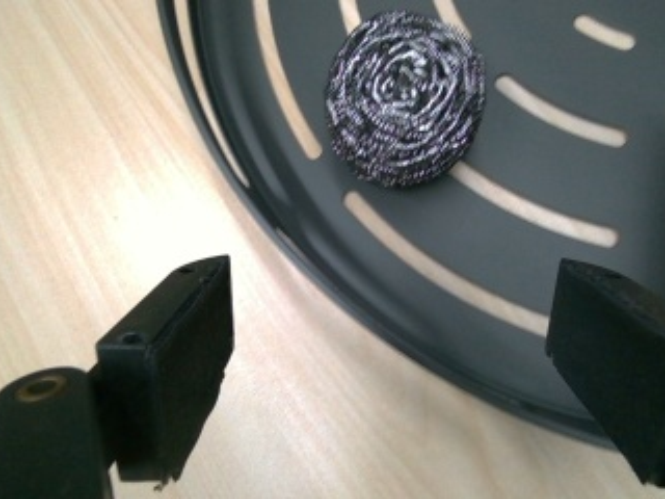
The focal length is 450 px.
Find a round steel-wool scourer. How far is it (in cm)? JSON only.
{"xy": [406, 73], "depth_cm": 15.5}
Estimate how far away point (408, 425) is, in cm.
18.0
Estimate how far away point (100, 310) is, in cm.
20.7
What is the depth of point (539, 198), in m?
0.182
